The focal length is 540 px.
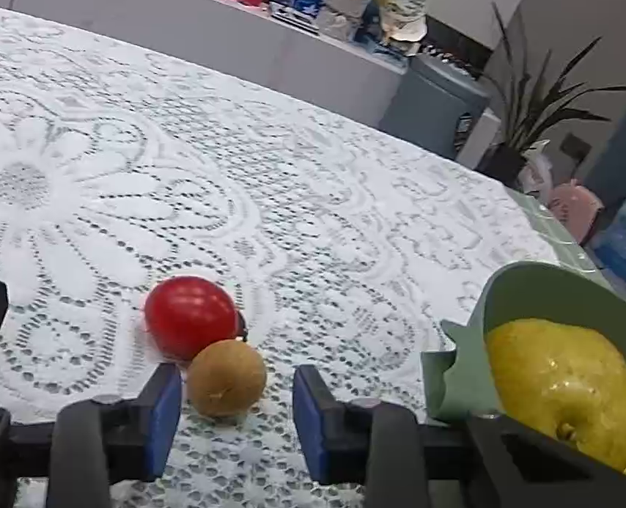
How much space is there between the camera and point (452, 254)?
0.39m

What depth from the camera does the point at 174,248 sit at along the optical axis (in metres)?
0.25

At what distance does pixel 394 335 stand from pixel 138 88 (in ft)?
0.86

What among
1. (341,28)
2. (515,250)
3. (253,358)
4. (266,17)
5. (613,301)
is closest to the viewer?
(253,358)

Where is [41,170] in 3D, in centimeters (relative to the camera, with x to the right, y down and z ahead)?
(-13.5, -4.2, 24.9)

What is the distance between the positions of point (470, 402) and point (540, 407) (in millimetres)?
29

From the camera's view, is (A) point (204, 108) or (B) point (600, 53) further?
(B) point (600, 53)

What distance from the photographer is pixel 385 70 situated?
1553mm

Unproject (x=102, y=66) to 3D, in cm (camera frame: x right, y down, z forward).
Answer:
(-16.2, -14.9, 39.2)

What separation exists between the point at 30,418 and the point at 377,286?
0.657ft

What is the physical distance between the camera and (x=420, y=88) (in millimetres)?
1433

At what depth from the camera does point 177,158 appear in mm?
321

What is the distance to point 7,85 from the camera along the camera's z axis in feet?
1.00

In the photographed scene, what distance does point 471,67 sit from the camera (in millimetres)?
1880

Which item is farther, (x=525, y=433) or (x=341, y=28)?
(x=341, y=28)

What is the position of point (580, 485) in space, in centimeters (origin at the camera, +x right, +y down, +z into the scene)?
(3.7, 3.1, 6.3)

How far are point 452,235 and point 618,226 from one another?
2.12 meters

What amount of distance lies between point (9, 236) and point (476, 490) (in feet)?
0.66

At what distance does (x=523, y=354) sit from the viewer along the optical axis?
0.459 feet

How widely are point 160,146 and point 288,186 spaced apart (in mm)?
86

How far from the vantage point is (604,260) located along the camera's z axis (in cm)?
216.8

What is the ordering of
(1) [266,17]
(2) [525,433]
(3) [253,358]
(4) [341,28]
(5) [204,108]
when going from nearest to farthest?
1. (2) [525,433]
2. (3) [253,358]
3. (5) [204,108]
4. (1) [266,17]
5. (4) [341,28]

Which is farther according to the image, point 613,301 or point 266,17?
point 266,17
